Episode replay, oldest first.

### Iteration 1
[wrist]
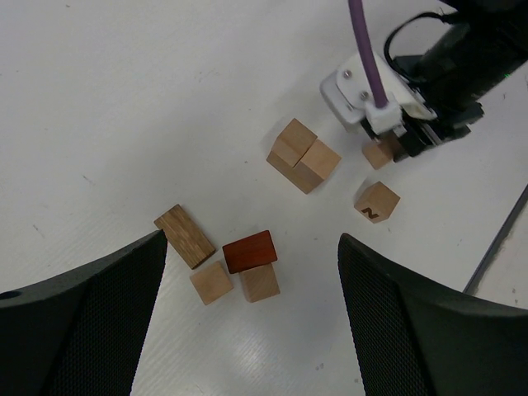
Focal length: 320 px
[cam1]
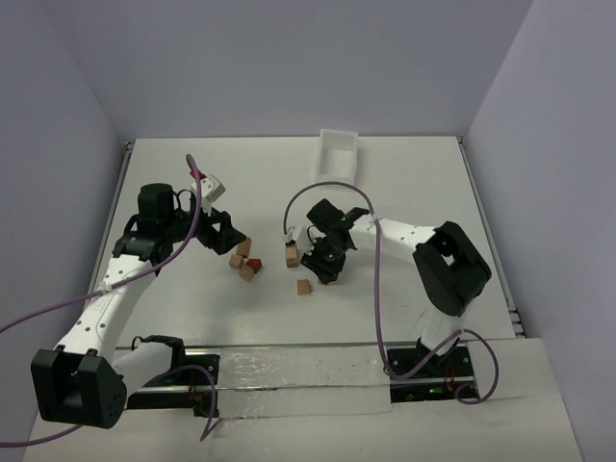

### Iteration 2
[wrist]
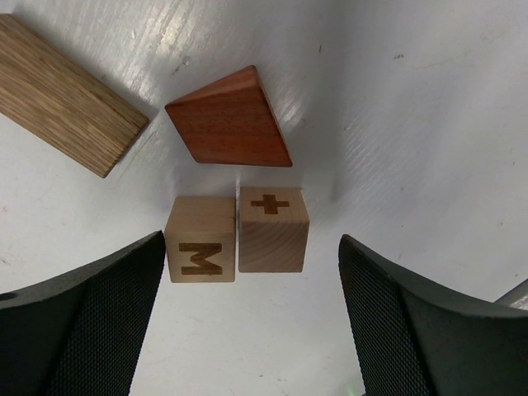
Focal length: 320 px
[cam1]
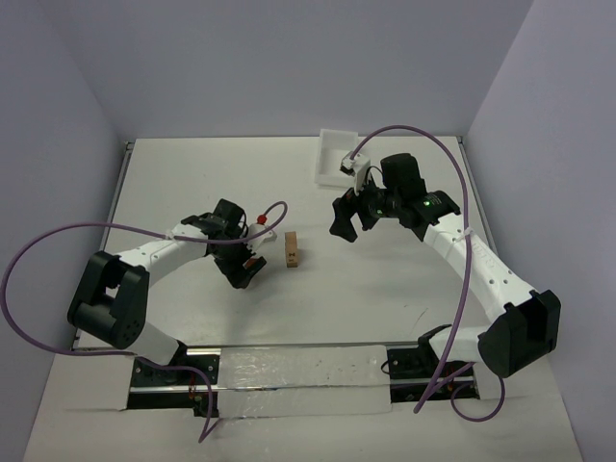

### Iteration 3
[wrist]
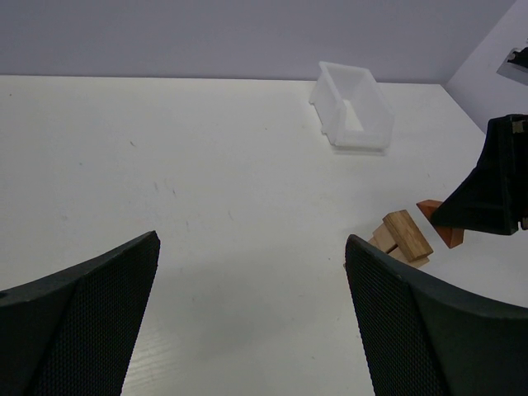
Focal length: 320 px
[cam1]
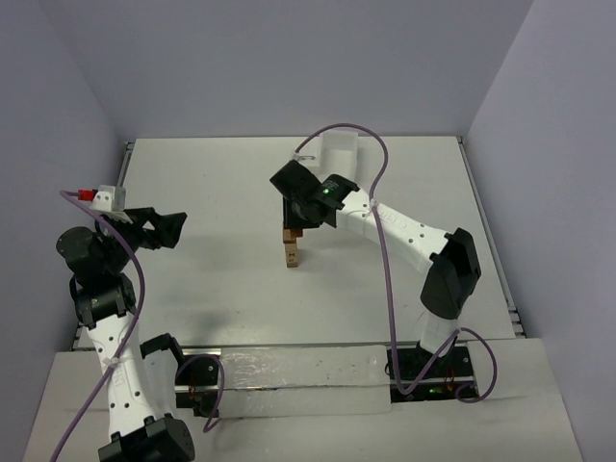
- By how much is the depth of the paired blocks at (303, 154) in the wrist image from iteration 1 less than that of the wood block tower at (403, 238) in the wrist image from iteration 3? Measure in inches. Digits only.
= 2.5
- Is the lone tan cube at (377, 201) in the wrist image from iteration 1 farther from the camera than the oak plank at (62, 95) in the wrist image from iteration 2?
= Yes.
